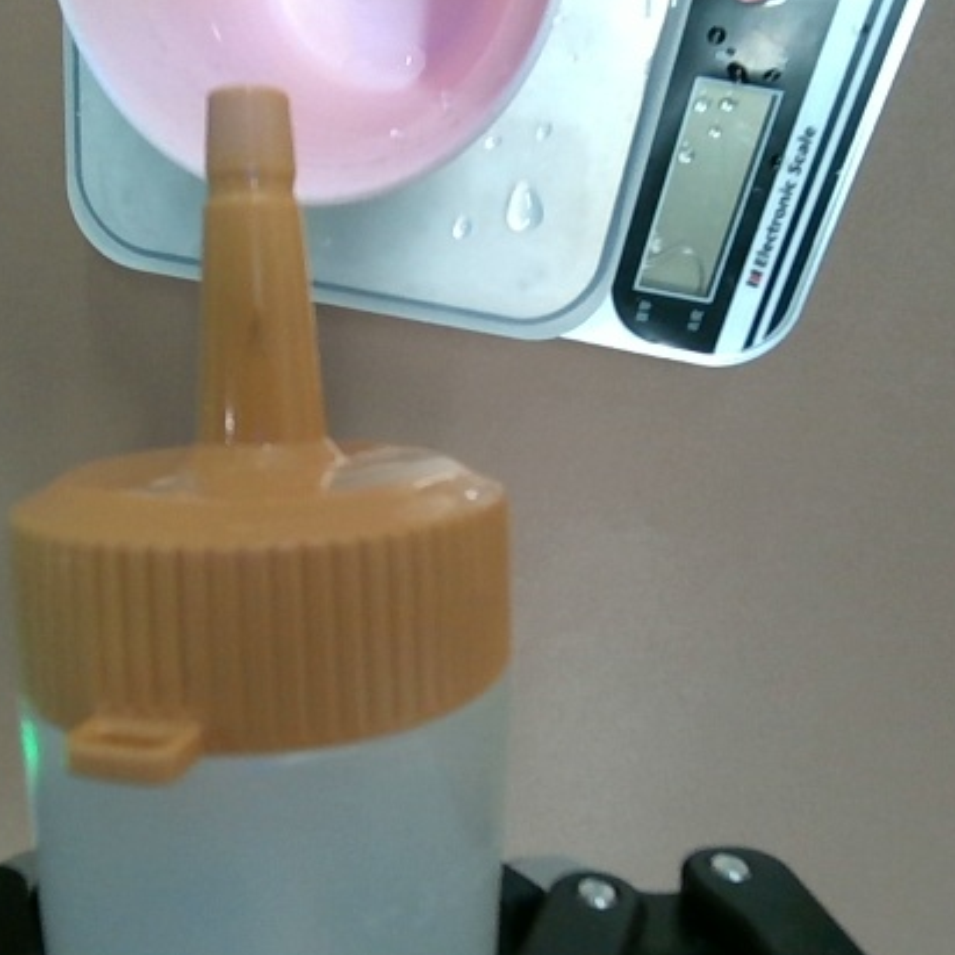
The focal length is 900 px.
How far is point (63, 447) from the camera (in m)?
0.322
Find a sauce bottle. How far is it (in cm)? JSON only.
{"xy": [268, 844], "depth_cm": 7.4}
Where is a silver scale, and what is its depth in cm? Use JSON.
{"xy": [721, 170], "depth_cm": 22.6}
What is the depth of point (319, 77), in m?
0.203
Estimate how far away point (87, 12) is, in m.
0.134
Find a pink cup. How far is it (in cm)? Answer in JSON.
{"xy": [328, 8], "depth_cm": 20.2}
